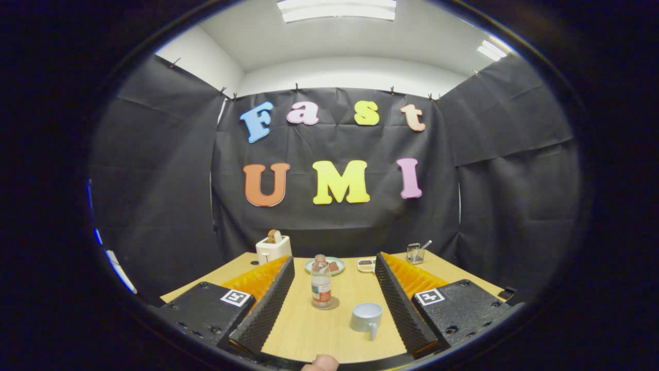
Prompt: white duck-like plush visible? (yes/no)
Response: no

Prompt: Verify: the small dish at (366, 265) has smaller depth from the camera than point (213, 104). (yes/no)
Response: yes

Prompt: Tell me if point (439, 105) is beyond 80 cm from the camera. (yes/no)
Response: yes

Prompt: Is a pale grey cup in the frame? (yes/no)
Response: yes

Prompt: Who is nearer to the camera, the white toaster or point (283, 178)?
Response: Looks like the white toaster.

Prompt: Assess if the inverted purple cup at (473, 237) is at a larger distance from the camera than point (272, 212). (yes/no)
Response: I can't answer that: there isn't an inverted purple cup in the photo.

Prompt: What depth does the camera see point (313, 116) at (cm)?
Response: 105.9 cm, roughly.

